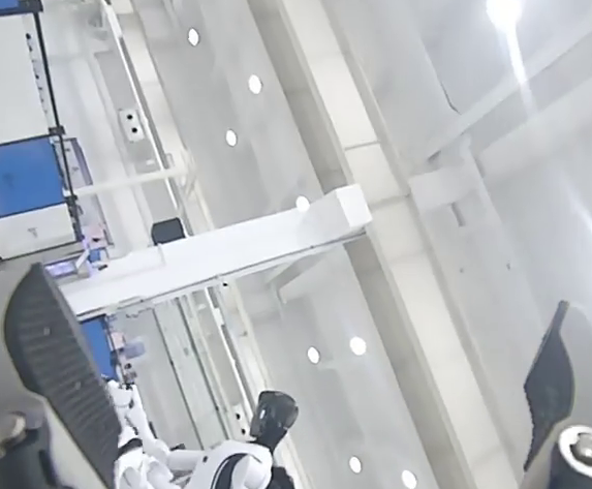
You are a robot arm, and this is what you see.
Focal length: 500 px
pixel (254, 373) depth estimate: 663 centimetres
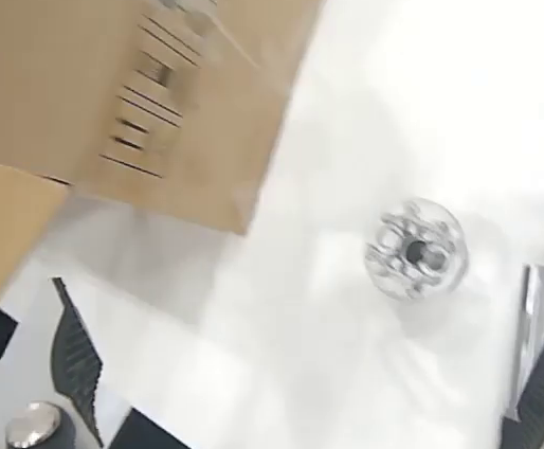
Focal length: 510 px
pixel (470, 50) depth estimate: 34 centimetres
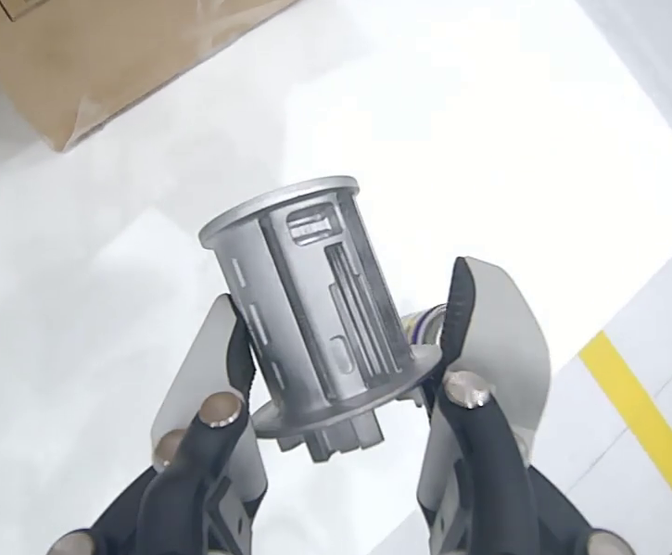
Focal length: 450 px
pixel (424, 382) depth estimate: 10 centimetres
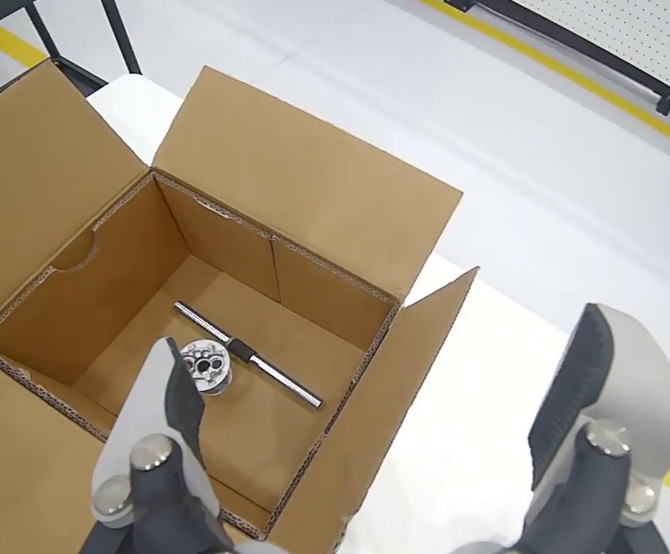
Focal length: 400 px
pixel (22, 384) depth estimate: 34 centimetres
